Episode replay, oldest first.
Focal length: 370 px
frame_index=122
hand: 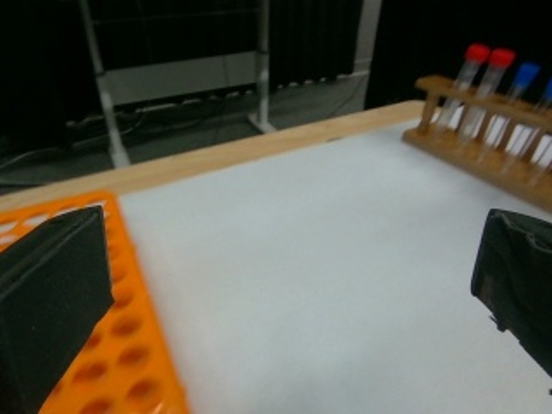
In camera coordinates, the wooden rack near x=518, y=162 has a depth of forty-five centimetres.
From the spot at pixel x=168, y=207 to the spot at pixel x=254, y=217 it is nine centimetres.
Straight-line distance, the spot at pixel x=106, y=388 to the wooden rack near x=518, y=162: forty-eight centimetres.
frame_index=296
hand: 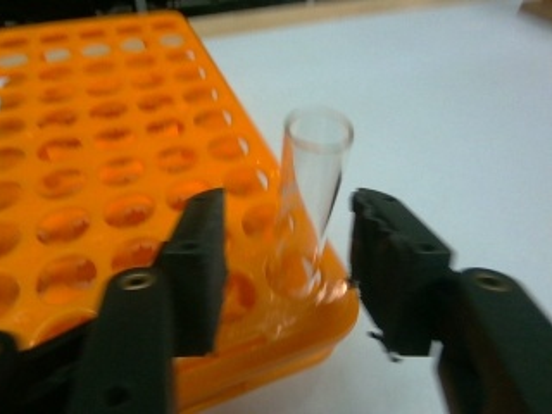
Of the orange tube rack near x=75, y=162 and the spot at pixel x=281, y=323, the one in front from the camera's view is the spot at pixel x=281, y=323.
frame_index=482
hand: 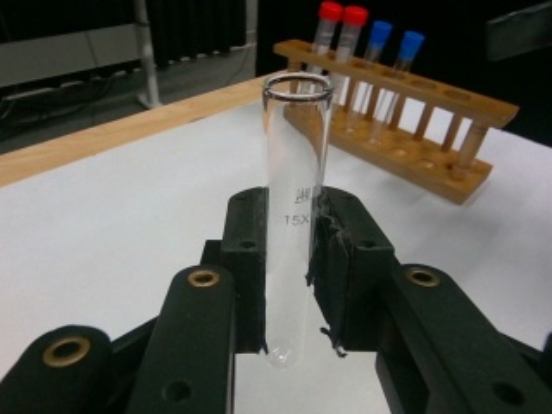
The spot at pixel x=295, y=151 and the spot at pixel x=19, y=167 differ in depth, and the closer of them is the spot at pixel x=295, y=151.
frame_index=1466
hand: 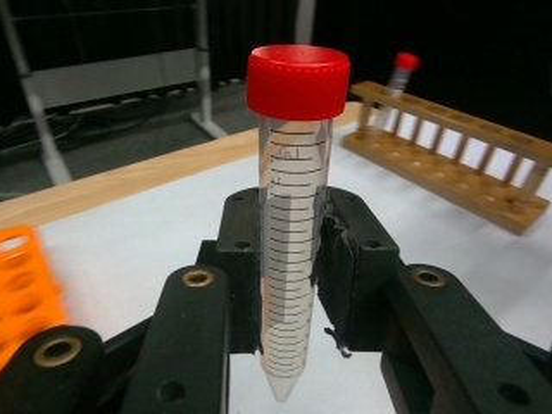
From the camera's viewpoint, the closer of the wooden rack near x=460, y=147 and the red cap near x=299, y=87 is the red cap.
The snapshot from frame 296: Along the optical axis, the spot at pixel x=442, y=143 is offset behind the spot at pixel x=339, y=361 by eleven centimetres.
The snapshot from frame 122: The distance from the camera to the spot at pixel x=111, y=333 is twenty-one centimetres.
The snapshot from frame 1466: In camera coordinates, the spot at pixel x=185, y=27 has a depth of one hundred ninety-four centimetres.
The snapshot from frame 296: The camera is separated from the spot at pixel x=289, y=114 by twenty-six centimetres.
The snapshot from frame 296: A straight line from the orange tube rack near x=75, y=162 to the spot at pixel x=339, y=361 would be thirteen centimetres long.
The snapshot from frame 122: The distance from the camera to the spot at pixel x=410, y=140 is fifty-one centimetres.
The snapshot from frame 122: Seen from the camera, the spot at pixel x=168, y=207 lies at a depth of thirty-eight centimetres.
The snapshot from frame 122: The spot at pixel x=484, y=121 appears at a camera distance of forty-eight centimetres.
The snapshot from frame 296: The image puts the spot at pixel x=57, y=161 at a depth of fifteen centimetres.
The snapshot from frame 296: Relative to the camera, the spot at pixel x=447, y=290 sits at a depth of seven centimetres.
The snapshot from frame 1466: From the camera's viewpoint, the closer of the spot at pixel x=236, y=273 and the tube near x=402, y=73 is the spot at pixel x=236, y=273.
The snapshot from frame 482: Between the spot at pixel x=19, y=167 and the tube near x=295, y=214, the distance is forty-one centimetres.
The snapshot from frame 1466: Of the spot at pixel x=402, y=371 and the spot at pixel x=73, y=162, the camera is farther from the spot at pixel x=73, y=162.
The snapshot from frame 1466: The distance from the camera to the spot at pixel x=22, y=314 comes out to twenty-two centimetres.
